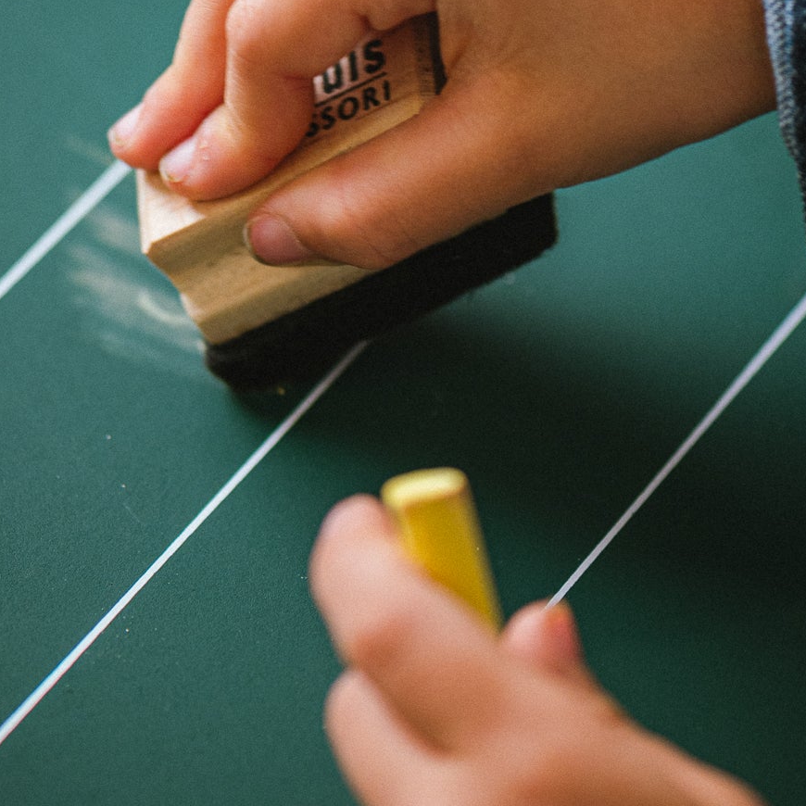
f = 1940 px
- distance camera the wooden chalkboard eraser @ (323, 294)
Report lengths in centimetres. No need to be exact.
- 38 cm.
